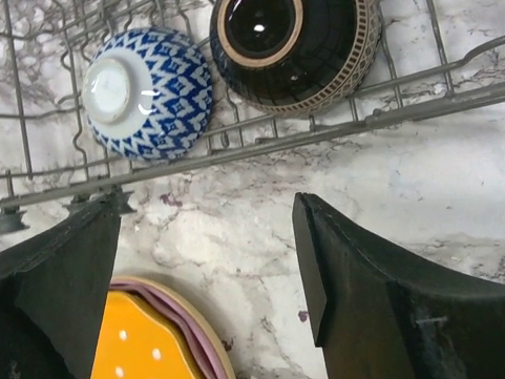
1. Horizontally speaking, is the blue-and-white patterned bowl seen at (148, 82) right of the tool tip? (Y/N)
N
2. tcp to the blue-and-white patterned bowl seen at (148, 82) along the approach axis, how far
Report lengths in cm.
14.6
